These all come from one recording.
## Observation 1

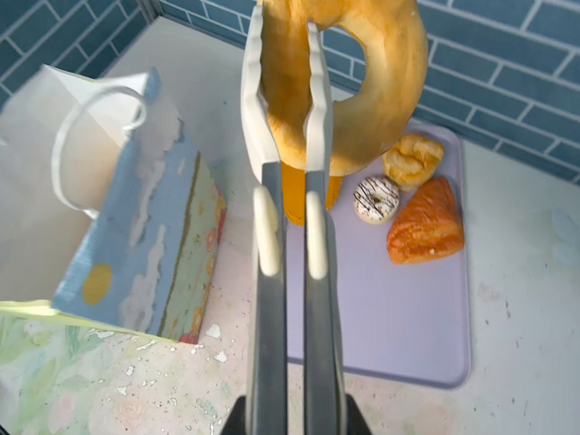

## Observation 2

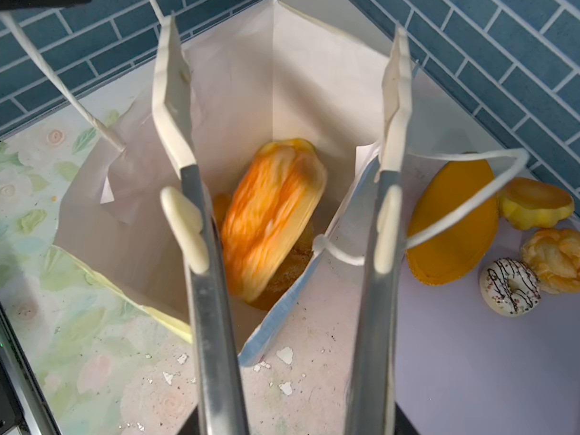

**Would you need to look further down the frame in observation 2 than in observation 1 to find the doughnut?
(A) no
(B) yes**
(B)

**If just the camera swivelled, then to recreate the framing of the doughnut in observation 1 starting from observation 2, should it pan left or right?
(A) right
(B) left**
(A)

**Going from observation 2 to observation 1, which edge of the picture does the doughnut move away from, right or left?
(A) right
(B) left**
(A)

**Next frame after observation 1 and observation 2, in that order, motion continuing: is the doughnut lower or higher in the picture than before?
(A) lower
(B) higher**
(A)

